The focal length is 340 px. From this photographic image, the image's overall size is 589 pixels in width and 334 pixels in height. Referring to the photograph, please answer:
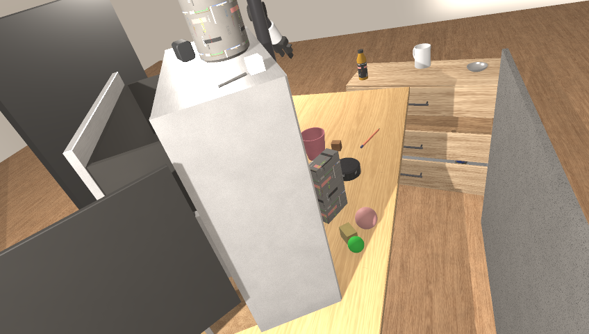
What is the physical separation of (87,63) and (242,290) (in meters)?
1.463

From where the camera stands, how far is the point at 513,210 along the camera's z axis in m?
1.093

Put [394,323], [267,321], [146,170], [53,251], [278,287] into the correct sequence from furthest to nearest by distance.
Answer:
[394,323] > [267,321] > [278,287] > [146,170] > [53,251]

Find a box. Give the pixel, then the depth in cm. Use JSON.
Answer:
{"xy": [328, 184], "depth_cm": 88.1}

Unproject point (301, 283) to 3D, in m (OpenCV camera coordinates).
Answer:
(0.013, 0.229, 0.673)

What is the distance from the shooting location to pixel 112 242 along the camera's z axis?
1.455ft

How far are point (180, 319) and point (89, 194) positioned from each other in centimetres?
129.9

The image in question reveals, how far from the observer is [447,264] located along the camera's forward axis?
166.2cm

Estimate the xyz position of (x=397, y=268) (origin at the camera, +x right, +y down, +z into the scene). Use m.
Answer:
(0.514, 0.507, 1.702)

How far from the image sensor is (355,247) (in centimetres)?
80.8

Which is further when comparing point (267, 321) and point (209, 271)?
point (267, 321)

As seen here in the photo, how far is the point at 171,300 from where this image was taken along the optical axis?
0.533 meters

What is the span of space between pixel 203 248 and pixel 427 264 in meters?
1.443

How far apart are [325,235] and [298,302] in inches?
6.92

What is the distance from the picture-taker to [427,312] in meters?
1.496

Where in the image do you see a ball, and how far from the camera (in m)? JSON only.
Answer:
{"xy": [355, 244], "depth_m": 0.808}

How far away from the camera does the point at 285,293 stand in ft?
2.219

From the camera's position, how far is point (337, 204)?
36.98 inches

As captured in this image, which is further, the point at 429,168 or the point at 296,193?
the point at 429,168

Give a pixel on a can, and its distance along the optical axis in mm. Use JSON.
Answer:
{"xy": [350, 168], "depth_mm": 1048}
